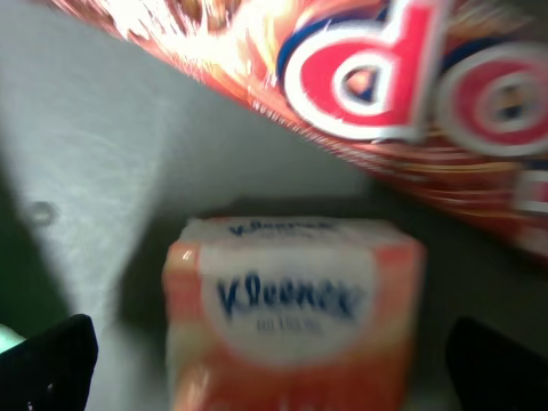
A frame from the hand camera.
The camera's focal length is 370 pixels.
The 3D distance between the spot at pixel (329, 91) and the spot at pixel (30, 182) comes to 3.1 inches.
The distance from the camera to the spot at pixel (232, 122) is 3.6 inches.
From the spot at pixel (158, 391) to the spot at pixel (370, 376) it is 2.5 inches.
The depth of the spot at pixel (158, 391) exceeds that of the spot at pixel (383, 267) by 1.2 inches.
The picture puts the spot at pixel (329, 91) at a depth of 3.1 inches.
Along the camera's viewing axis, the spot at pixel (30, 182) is 3.7 inches out.
